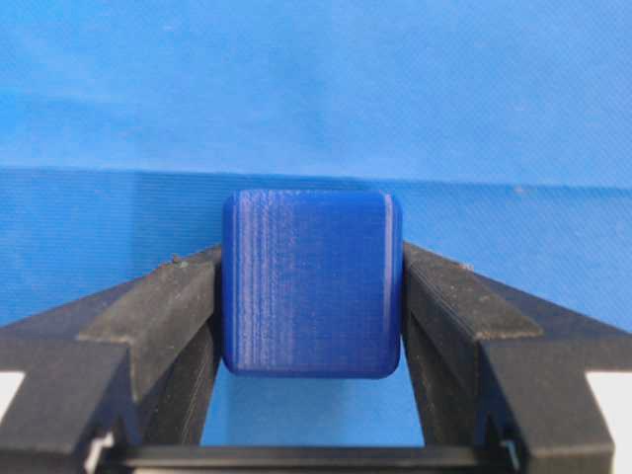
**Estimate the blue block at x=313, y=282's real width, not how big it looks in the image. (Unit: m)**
0.037 metres

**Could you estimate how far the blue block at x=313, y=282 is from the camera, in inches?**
5.1 inches

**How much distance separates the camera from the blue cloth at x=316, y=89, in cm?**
16.7 centimetres

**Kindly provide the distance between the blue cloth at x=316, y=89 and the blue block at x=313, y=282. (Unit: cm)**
6.1 centimetres

